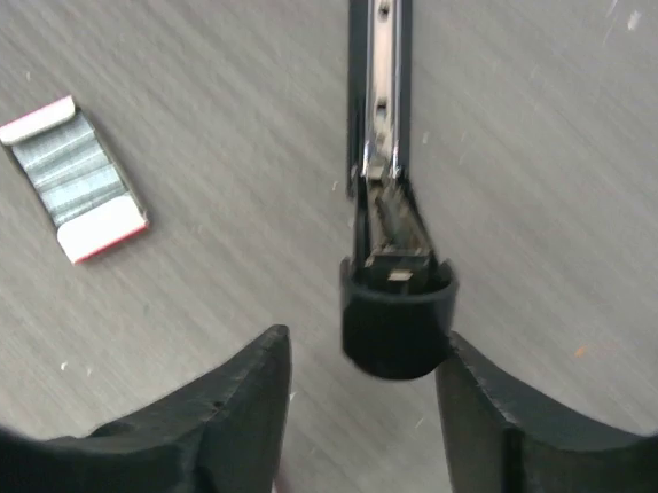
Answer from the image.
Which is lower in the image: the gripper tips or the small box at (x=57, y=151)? the gripper tips
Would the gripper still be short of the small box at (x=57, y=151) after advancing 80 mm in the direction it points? yes
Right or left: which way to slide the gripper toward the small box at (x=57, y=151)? left
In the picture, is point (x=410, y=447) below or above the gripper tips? below
